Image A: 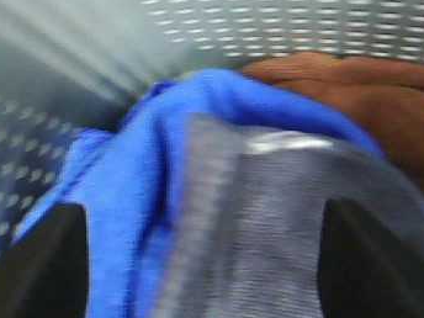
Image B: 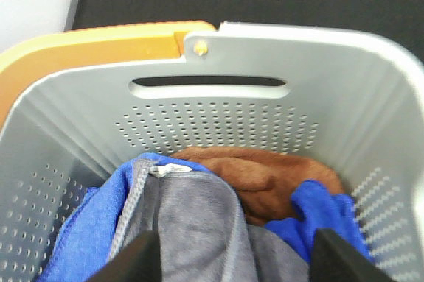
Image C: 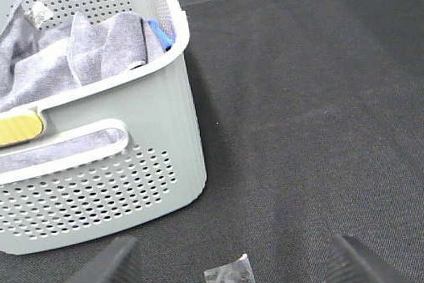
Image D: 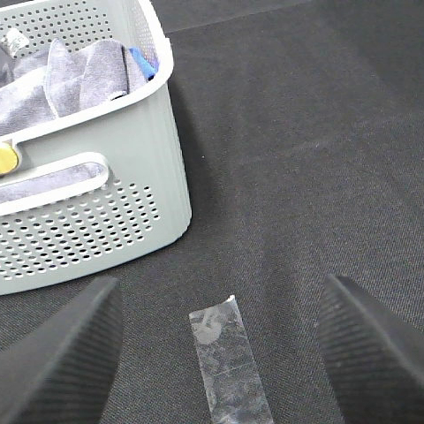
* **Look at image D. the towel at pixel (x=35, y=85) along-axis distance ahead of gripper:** 39.2 cm
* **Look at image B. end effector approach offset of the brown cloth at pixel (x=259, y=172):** 17.8 cm
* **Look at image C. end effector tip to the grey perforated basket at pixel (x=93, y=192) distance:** 28.1 cm
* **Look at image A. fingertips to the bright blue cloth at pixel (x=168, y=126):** 8.6 cm
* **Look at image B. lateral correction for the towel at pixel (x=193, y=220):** left
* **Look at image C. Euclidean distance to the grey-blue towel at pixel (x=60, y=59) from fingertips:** 43.2 cm
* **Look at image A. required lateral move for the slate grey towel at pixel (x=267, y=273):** right
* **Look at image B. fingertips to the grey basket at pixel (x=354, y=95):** 7.8 cm right, 2.8 cm up and 12.9 cm forward
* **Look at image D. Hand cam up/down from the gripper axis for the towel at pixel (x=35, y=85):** up
